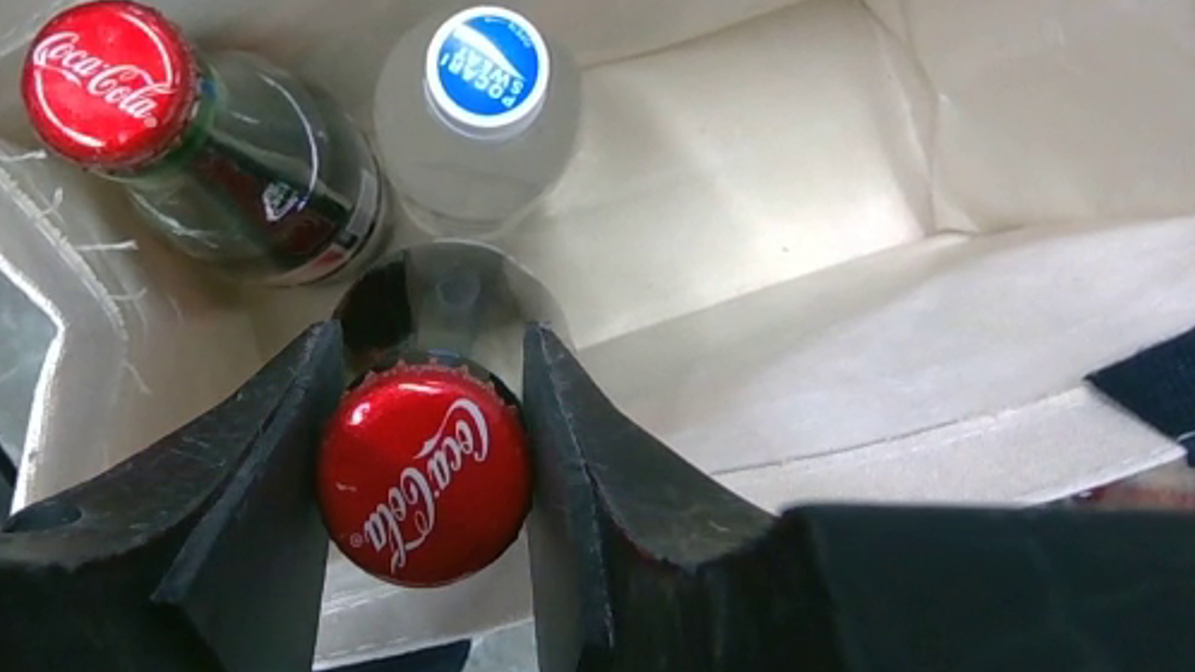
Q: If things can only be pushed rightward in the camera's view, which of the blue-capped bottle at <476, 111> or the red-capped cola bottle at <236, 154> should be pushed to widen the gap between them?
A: The blue-capped bottle
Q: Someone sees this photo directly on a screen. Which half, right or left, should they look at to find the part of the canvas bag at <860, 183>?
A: Right
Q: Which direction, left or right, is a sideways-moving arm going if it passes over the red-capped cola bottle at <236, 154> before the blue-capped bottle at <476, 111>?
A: Right
